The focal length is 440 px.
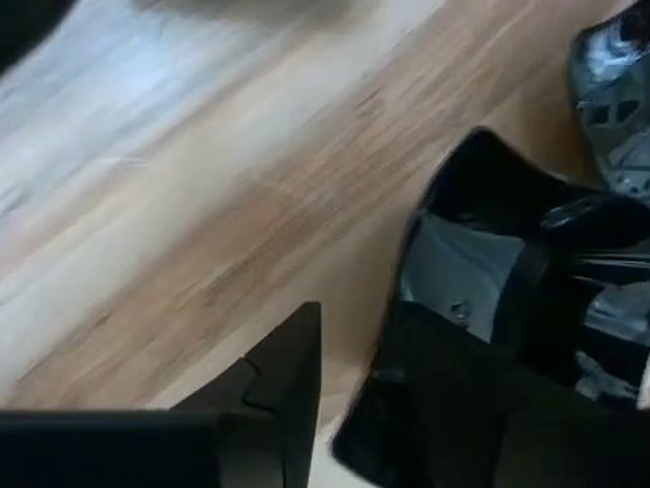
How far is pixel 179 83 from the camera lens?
11.1 centimetres

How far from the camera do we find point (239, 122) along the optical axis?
0.117 m

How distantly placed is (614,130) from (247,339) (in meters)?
0.123

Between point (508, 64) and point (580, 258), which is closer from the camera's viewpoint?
point (580, 258)

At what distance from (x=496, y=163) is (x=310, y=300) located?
0.063 metres

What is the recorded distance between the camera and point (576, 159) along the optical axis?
0.486 ft

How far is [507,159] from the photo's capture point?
0.351 ft

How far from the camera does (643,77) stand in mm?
124

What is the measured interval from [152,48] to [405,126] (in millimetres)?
71

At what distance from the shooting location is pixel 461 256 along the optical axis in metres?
0.111

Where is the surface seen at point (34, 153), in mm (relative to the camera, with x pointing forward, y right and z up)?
(105, -70, 22)

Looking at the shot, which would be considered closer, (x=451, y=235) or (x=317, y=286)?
(x=451, y=235)

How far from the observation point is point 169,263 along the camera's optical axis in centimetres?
11.8

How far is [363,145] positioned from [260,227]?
38 millimetres

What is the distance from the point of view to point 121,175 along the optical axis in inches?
4.38

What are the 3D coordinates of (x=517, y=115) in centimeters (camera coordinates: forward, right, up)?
(13.9, 6.1, 4.1)

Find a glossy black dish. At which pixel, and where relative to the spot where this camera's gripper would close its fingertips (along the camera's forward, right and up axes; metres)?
(499, 258), offset (0.003, 0.035, 0.017)
